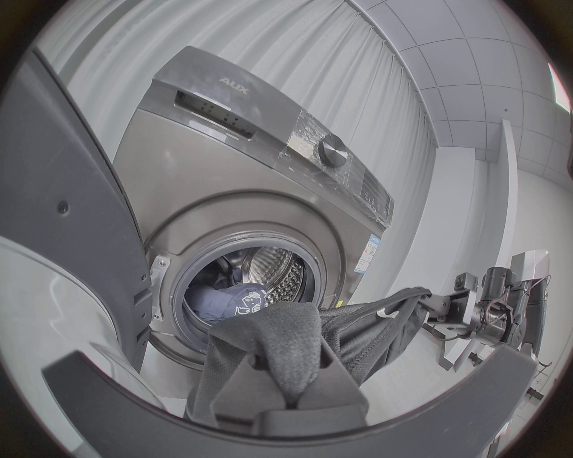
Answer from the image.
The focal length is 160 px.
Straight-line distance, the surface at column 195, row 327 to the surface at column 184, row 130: 15.4 inches.
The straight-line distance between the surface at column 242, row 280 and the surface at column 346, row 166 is 21.0 inches.
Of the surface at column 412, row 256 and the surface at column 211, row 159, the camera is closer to the surface at column 211, row 159.
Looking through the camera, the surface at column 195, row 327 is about 11.4 inches away.
